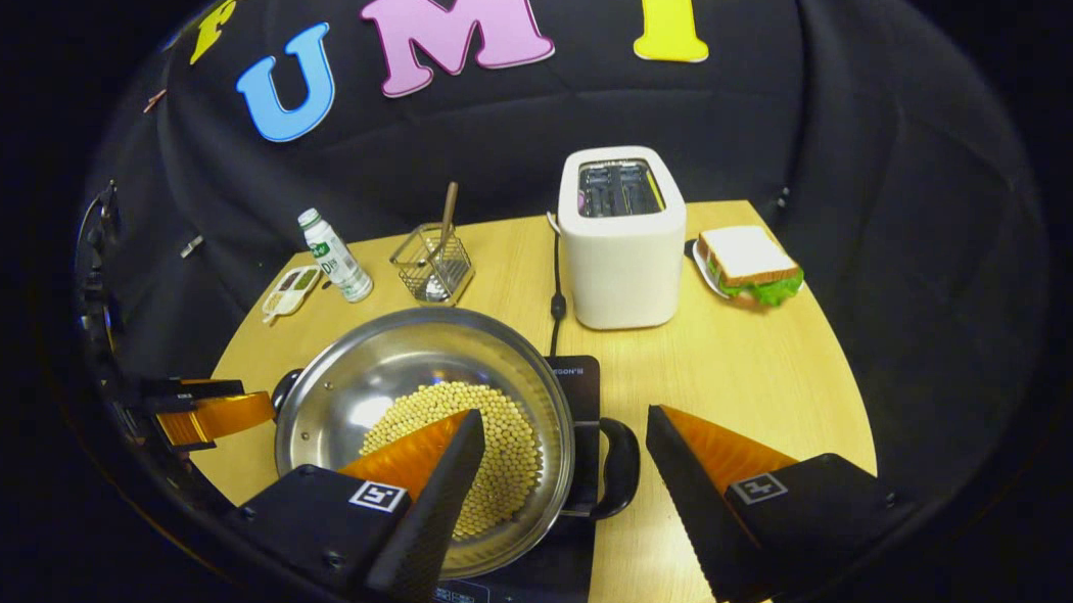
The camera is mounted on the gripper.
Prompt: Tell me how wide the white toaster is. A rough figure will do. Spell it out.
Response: Eleven centimetres

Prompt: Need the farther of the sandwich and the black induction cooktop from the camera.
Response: The sandwich

